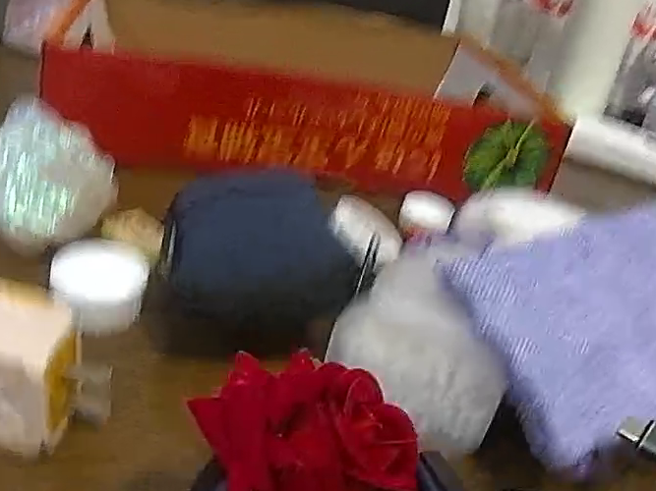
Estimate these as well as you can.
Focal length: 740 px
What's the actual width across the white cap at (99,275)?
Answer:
For the white cap at (99,275), the width is 3.9 cm.
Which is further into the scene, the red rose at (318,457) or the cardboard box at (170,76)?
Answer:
Comparing the cardboard box at (170,76) and the red rose at (318,457), the more distant object is the cardboard box.
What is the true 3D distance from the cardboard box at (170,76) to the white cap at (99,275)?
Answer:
The cardboard box at (170,76) and the white cap at (99,275) are 15.3 cm apart.
